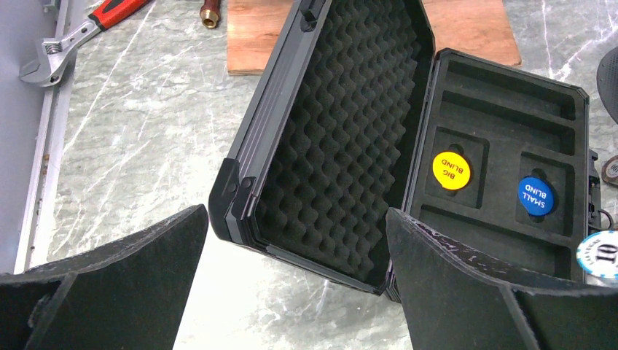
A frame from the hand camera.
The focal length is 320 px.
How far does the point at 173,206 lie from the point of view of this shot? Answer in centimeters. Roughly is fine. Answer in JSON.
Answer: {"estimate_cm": 38}
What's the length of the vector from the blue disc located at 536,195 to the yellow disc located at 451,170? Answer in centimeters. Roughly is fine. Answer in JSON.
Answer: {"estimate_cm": 11}
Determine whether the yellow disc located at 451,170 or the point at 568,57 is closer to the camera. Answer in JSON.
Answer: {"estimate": "yellow disc located at 451,170"}
